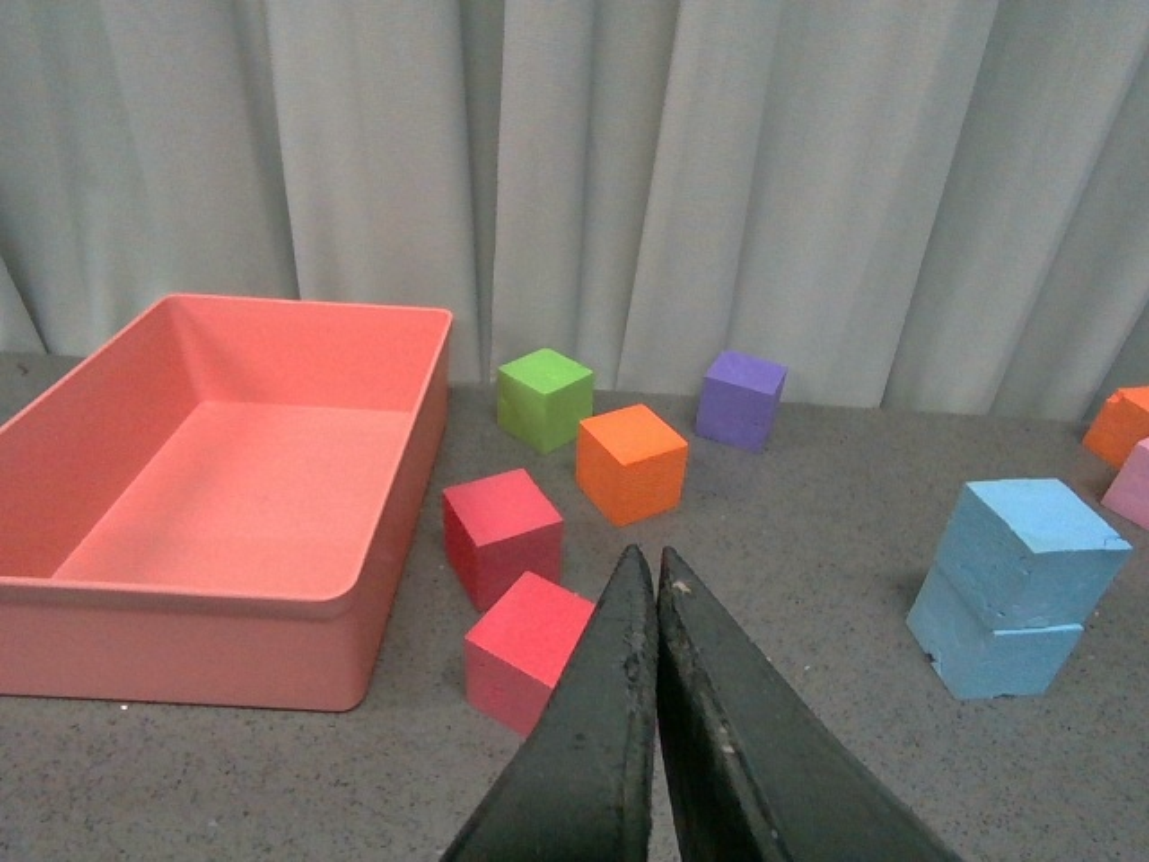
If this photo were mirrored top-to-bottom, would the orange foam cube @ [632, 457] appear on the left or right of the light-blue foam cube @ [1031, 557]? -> left
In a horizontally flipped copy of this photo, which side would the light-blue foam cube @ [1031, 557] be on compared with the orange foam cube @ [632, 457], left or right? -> left
